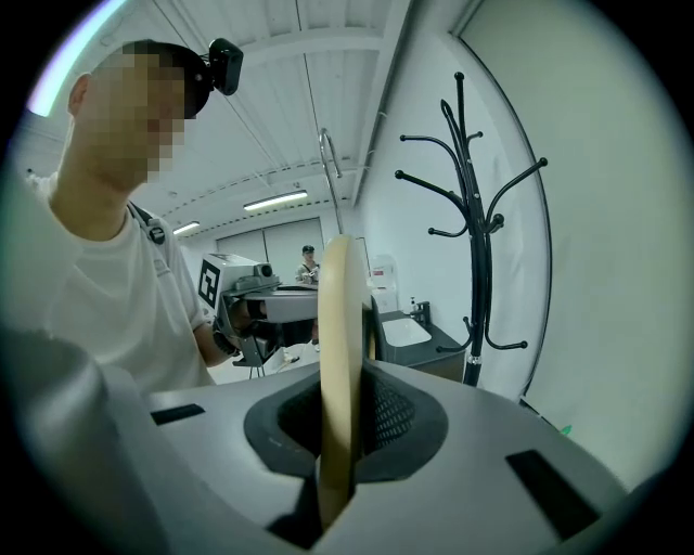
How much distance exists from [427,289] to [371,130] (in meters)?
1.798

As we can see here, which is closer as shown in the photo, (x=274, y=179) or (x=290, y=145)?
(x=290, y=145)

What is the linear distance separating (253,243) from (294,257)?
129.1 cm

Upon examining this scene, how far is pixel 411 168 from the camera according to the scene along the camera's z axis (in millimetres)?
1115

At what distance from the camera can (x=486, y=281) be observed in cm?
34.9

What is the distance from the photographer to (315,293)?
17.2 cm

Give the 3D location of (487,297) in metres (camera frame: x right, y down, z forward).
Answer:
(0.366, 0.056, 0.354)

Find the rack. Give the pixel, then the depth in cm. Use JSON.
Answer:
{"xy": [476, 249], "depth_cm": 35.2}

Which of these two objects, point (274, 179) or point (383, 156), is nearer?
point (383, 156)

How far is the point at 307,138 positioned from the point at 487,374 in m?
2.773

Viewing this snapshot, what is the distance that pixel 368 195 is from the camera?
270.1 centimetres

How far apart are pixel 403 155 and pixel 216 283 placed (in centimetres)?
159.5

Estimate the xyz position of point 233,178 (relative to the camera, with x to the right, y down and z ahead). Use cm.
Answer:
(-189.1, -162.0, 213.9)

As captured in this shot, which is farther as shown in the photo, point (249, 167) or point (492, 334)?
point (249, 167)

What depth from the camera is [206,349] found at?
224 millimetres

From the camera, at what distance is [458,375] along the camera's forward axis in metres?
0.770

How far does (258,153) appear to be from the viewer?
68.62 inches

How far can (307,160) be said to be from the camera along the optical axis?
7.257 feet
